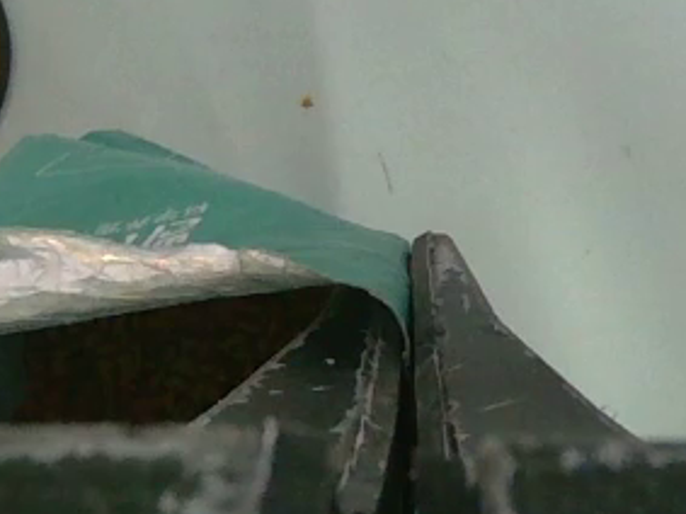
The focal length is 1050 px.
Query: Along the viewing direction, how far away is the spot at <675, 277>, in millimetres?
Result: 556 millimetres, roughly.
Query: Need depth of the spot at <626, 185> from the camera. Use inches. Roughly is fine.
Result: About 23 inches from the camera.
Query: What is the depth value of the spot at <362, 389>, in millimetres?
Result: Somewhere near 91 millimetres.
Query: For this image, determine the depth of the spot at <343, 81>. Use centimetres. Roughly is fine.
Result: The spot at <343, 81> sits about 58 centimetres away.
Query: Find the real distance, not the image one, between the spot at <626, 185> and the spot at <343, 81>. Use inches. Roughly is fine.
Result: Just about 7 inches.
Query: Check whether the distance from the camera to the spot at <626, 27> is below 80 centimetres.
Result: yes
